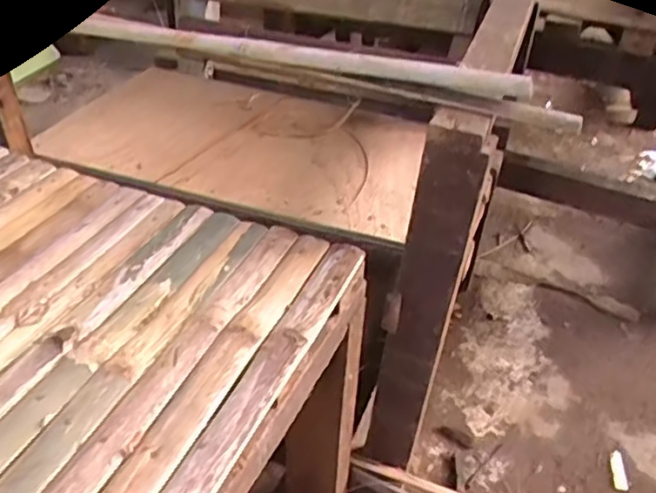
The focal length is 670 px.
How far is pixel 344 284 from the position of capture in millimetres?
555

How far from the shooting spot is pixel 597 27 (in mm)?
1196

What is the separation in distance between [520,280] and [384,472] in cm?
55.2

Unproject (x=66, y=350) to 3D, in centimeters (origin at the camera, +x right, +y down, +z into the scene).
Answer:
(-18.9, 7.5, 48.6)

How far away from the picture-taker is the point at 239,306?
0.528m

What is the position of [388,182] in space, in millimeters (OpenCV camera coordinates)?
(72, -76, 795)

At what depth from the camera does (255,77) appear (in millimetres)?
1038

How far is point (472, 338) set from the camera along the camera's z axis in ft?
3.693

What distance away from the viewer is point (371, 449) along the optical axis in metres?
0.832

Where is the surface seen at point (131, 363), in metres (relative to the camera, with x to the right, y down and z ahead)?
(-0.138, 0.083, 0.474)

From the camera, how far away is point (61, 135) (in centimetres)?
85.0

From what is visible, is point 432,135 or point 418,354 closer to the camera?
point 432,135

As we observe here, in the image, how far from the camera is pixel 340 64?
62.6 cm

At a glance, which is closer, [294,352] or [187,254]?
[294,352]

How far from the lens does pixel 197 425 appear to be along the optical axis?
0.438m

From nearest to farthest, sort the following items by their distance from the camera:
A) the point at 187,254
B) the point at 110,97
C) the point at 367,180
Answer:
the point at 187,254
the point at 367,180
the point at 110,97

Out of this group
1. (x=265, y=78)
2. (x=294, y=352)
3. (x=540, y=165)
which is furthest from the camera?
(x=540, y=165)

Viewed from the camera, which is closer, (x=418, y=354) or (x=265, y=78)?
(x=418, y=354)

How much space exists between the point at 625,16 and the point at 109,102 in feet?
2.930

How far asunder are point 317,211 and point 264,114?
0.245m

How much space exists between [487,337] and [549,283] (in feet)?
0.626

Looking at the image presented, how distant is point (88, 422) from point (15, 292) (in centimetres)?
15.8

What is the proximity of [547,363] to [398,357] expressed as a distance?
461 millimetres
